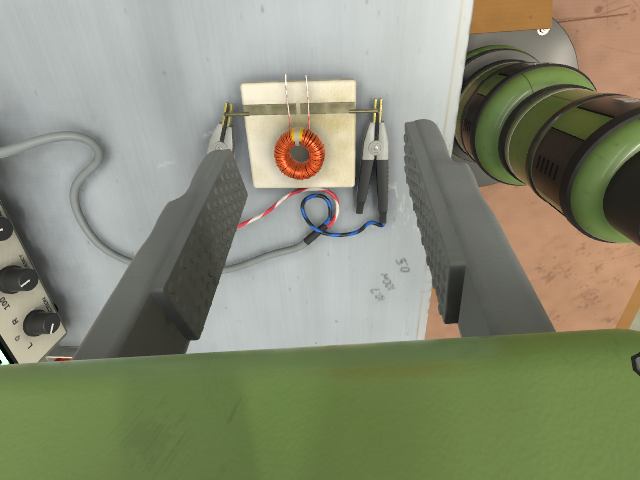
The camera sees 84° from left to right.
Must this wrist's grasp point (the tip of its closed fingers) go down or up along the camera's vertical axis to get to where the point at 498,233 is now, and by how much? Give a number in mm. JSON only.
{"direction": "down", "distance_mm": 34}

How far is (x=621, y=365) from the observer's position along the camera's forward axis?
0.133 feet

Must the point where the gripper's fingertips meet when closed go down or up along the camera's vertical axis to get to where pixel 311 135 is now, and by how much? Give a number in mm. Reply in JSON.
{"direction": "up", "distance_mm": 37}

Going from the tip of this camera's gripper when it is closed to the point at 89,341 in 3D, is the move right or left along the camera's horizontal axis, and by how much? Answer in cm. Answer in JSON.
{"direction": "left", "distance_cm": 4.8}

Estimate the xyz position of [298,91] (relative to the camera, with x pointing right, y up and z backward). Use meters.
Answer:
(-0.015, 0.102, -0.244)

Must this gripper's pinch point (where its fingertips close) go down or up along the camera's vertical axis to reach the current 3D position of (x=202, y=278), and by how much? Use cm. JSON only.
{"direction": "down", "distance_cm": 4.6}

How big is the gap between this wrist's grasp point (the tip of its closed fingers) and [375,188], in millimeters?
154

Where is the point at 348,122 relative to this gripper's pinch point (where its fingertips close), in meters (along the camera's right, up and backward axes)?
(0.020, 0.049, -0.110)

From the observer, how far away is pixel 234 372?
4.9 cm

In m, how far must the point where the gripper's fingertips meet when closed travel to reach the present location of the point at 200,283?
0.07

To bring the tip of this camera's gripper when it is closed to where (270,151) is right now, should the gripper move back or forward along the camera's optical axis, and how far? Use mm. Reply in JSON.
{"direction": "forward", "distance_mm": 124}

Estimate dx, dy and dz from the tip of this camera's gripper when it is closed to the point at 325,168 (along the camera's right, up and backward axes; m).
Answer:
(0.004, 0.019, -0.127)

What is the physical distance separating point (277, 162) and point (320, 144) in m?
0.03

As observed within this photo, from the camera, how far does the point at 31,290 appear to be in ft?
1.08

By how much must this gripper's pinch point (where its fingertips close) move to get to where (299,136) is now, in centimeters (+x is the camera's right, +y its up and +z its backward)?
(-1.4, 3.5, -9.7)

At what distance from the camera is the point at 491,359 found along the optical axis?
44 mm

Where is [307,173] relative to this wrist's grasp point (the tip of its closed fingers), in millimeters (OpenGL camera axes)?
(-9, 12, -110)

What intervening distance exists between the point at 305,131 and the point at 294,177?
0.03 m

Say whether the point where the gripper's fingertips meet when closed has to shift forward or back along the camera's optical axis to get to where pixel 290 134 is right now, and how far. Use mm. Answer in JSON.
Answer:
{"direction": "forward", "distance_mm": 98}

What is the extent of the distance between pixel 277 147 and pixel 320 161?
0.03 meters
